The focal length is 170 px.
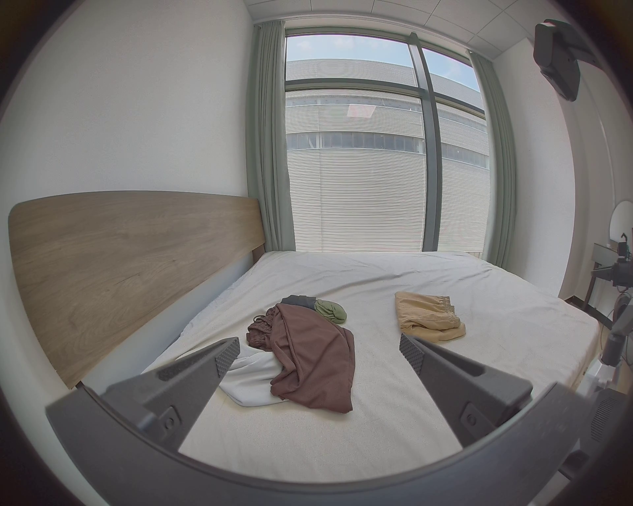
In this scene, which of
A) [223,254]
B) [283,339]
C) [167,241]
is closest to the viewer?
[283,339]

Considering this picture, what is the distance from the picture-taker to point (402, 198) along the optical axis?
148.4 cm

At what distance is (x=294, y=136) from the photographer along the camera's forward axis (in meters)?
1.39

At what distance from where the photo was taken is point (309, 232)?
1.57 metres

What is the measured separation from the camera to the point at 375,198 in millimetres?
1492

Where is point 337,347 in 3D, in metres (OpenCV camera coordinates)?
(0.057, 0.258, 0.435)

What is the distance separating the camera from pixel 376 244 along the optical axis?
5.214 feet

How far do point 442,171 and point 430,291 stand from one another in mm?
1324

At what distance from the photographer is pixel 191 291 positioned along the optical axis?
59.5 cm

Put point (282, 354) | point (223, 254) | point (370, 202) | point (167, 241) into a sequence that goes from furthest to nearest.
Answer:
point (370, 202) > point (223, 254) > point (167, 241) > point (282, 354)

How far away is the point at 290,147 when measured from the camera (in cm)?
141.7

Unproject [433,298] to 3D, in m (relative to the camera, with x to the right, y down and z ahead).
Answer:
(0.466, 0.180, 0.587)

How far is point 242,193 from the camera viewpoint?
4.058 feet

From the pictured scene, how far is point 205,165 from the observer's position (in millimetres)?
751

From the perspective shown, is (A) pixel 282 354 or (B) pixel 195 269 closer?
(A) pixel 282 354

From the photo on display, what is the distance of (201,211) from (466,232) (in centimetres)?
223.2

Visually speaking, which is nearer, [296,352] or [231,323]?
[296,352]

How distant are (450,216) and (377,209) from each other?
0.78 meters

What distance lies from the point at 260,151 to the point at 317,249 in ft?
3.31

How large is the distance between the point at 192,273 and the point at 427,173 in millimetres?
2003

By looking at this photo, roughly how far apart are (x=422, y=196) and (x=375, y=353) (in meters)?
1.60

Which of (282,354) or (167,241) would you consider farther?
(167,241)

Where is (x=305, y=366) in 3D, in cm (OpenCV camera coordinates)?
(-2.5, 26.3, 35.3)
